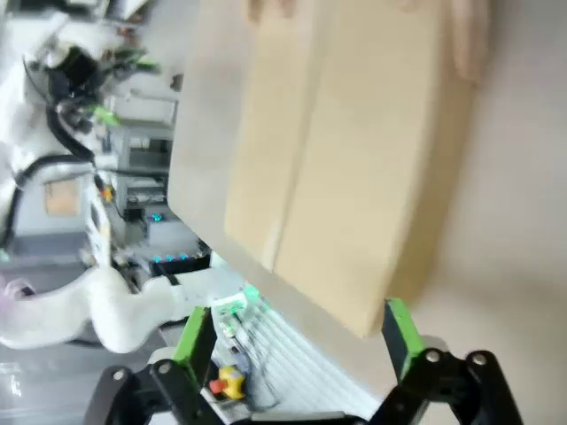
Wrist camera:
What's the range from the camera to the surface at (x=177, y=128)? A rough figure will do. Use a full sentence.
The surface at (x=177, y=128) has a depth from the camera of 79 cm.

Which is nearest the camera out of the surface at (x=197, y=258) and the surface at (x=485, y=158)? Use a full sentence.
Comparing the surface at (x=197, y=258) with the surface at (x=485, y=158), the nearer to the camera is the surface at (x=485, y=158).

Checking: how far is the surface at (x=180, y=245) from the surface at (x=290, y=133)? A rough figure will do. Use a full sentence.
In the real scene, the surface at (x=180, y=245) and the surface at (x=290, y=133) are separated by 232 cm, point to point.

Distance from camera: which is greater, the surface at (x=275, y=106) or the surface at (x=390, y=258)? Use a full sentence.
In terms of distance to the camera, between the surface at (x=275, y=106) and the surface at (x=390, y=258) the larger belongs to the surface at (x=275, y=106).

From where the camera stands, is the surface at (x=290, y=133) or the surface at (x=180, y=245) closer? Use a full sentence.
Between the surface at (x=290, y=133) and the surface at (x=180, y=245), the lens is nearest to the surface at (x=290, y=133).

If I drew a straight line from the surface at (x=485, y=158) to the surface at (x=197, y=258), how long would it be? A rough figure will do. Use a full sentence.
The straight-line distance between the surface at (x=485, y=158) and the surface at (x=197, y=258) is 235 cm.

